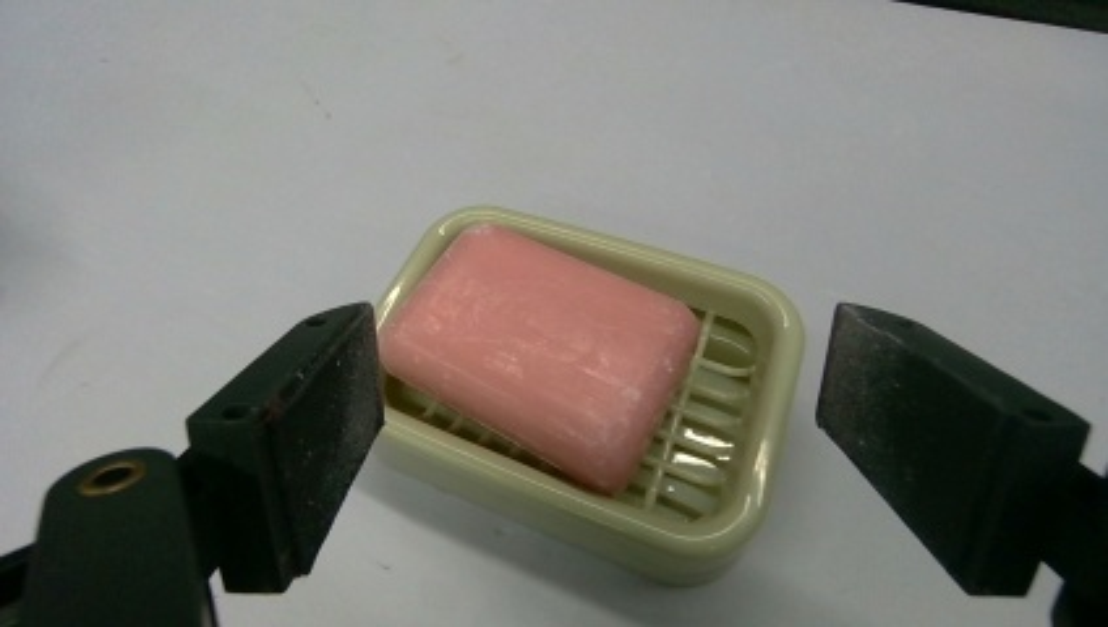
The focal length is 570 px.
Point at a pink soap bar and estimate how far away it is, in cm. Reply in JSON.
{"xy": [539, 343], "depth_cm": 14.6}
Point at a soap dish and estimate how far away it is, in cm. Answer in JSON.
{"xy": [675, 526], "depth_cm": 13.4}
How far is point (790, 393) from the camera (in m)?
0.150
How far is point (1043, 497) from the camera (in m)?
0.064
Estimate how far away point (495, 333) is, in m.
0.149
